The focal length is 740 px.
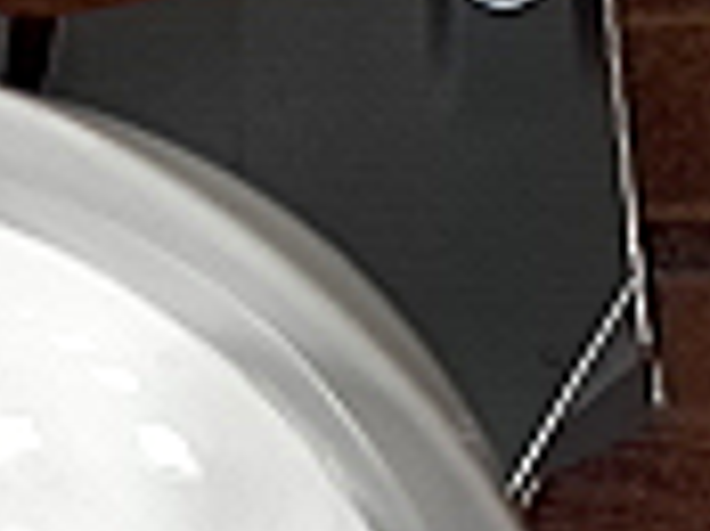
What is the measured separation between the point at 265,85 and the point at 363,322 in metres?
0.389

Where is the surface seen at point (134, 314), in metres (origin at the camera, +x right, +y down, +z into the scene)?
(-0.042, 0.009, 0.139)

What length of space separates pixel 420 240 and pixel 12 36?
1.353ft

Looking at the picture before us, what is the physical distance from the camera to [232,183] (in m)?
0.127

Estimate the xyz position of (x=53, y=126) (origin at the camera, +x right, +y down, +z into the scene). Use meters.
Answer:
(-0.044, -0.020, 0.106)

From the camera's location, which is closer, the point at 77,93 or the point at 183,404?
the point at 183,404

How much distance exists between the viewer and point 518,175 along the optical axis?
1.395ft

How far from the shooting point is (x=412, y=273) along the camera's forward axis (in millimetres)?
423

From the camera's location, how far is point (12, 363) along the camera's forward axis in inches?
5.67

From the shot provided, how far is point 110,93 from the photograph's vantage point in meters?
0.594

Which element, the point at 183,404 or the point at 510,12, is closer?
the point at 183,404

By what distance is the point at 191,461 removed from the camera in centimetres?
14.4

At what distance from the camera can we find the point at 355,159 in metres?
0.450

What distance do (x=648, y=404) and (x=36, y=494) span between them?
36.1 centimetres

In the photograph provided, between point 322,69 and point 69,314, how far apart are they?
0.356 metres

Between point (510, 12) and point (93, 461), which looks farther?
point (510, 12)

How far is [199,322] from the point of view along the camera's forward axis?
0.131m

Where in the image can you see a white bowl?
(4, 412)
